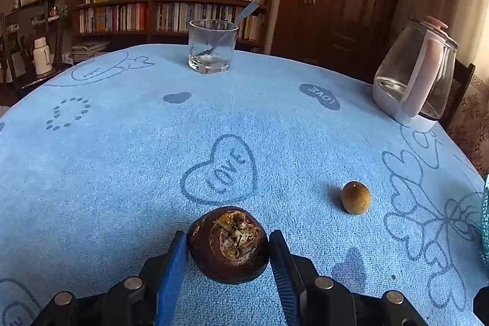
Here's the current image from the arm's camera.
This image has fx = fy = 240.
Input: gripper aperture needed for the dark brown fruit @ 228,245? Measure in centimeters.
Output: 3.7 cm
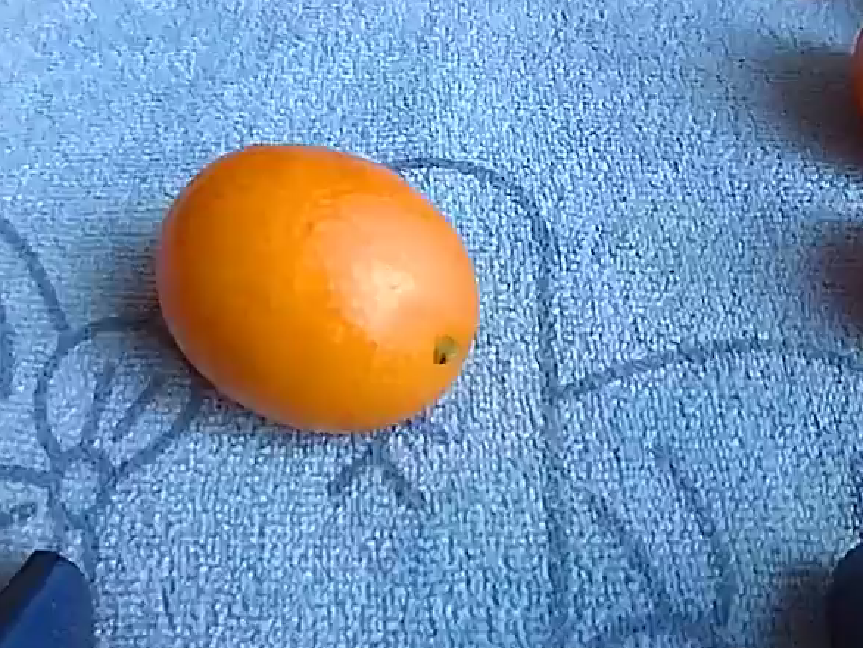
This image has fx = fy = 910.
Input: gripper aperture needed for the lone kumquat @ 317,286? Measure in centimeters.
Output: 4.1 cm
